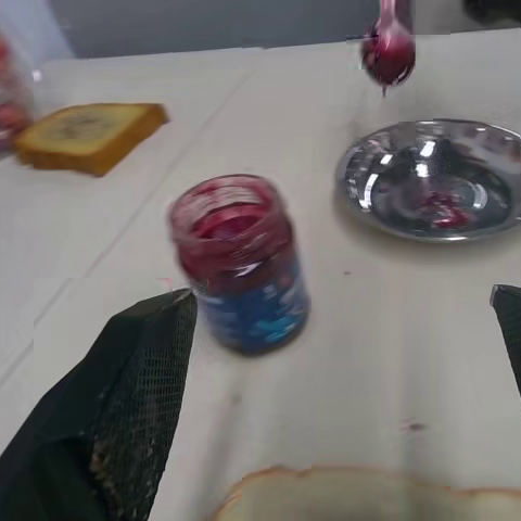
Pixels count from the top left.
Prompt: Estimate the physical length of the jar near column 240, row 261 from the picture.
Options: 9.2 cm | 4.4 cm
Response: 9.2 cm

Prompt: the jar near column 240, row 261 broader than 11 cm
Options: No | Yes
Response: No

